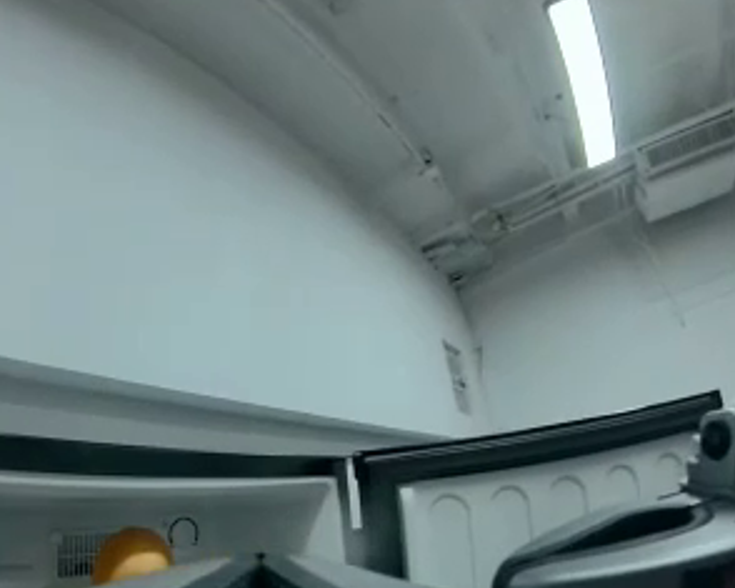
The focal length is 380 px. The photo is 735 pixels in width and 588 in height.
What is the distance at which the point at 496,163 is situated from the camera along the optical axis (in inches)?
124.07

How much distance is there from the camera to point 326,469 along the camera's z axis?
1.263 feet

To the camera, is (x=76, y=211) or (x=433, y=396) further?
(x=433, y=396)

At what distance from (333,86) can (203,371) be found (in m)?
1.887

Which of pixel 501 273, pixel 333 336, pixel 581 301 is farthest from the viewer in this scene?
pixel 501 273

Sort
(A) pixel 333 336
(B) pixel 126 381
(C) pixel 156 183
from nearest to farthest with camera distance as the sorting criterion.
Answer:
1. (B) pixel 126 381
2. (C) pixel 156 183
3. (A) pixel 333 336

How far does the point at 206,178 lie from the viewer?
4.910ft

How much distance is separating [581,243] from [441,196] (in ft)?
4.960

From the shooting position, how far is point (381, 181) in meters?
2.912

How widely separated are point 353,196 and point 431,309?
1.089 meters

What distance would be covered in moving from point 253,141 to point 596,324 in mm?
3091

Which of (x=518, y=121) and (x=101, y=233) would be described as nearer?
(x=101, y=233)

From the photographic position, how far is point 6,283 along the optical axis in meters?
0.663

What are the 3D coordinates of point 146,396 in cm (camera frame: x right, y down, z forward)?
(-65.0, 29.7, 96.0)

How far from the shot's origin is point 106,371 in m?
0.824

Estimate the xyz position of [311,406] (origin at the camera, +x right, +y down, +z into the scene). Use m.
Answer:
(-0.220, 0.463, 1.509)

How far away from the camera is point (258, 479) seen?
294 millimetres

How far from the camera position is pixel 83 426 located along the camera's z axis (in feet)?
2.578

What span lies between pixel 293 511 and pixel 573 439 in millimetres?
310

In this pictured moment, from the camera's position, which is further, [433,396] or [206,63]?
[433,396]

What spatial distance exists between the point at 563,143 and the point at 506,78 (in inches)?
32.76

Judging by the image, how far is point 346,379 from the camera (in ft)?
5.882

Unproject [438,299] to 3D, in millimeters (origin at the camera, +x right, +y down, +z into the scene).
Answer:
(628, 38, 3466)
